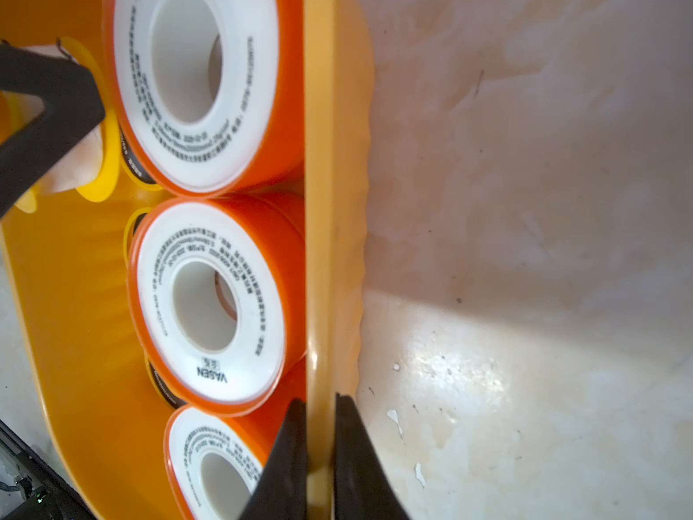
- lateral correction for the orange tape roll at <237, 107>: left
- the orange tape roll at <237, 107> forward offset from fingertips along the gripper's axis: 0.031 metres
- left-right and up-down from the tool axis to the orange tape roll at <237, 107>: left: 0.025 metres, up: 0.083 metres
